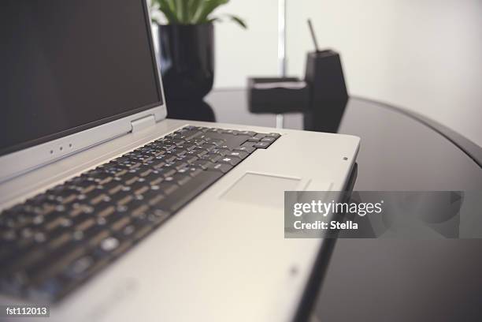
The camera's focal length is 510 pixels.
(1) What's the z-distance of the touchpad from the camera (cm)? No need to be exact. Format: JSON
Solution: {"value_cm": 47}
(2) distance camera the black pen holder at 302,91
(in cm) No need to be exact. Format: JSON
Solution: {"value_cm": 83}
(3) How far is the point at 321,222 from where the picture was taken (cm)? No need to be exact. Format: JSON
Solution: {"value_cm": 43}
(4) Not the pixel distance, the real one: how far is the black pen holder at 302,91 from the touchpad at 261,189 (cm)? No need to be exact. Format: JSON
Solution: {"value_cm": 40}
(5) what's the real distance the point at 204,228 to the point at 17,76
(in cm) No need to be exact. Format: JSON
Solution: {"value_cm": 23}
